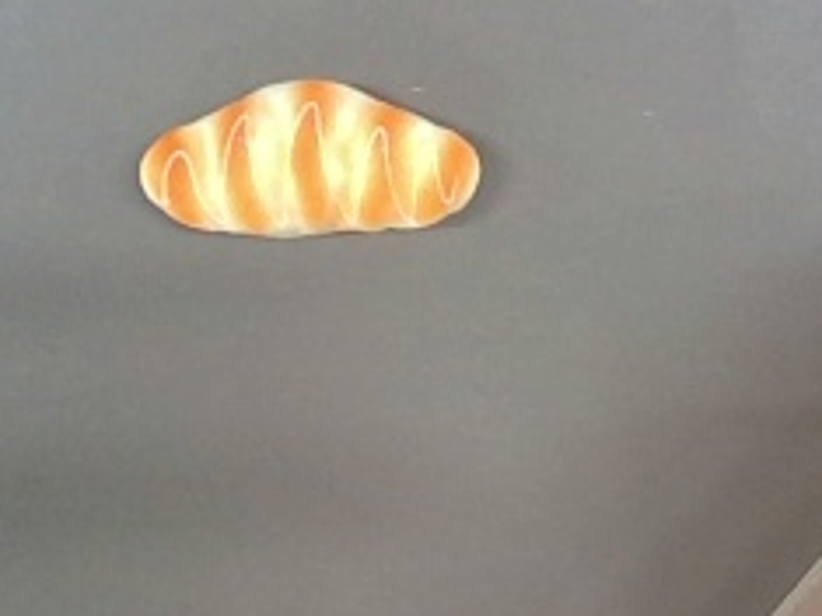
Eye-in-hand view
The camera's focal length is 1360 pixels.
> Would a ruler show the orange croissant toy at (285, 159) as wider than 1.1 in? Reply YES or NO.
YES
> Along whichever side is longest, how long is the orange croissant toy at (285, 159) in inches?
5.3
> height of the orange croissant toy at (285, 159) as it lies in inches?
1.0
